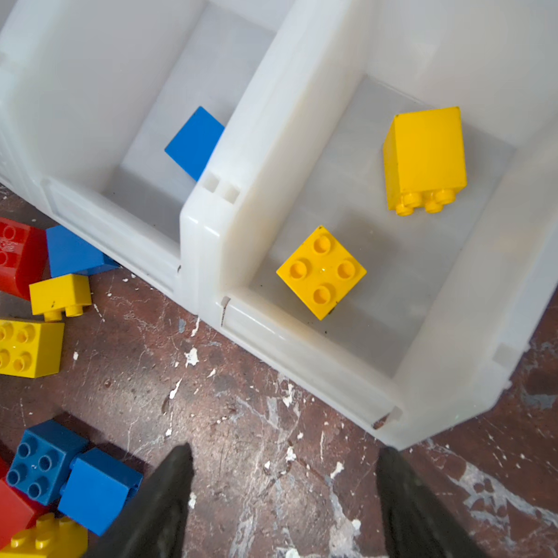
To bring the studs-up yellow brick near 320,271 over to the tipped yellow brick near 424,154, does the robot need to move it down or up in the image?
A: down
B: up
B
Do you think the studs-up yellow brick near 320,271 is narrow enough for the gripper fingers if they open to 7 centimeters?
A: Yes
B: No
A
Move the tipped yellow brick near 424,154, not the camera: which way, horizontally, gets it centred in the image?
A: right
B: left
B
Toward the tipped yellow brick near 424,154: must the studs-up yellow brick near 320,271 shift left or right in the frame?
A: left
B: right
B
